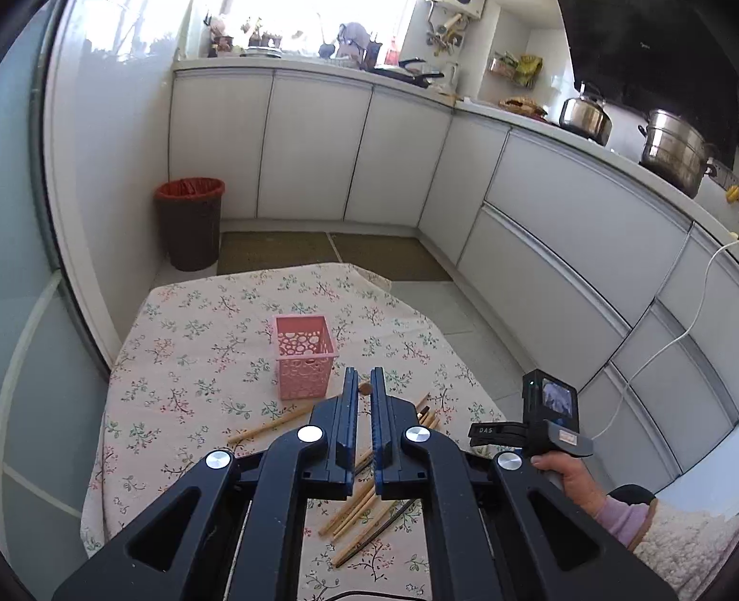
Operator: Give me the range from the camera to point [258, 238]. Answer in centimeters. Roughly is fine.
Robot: ~122 centimeters
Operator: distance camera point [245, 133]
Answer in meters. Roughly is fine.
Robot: ~0.94 meters
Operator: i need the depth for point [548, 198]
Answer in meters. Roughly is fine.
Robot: ~0.77 meters
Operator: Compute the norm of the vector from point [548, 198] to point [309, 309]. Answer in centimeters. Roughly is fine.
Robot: ~79 centimeters
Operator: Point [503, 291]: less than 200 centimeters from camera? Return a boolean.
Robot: True
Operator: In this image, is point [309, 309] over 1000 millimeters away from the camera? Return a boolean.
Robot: False
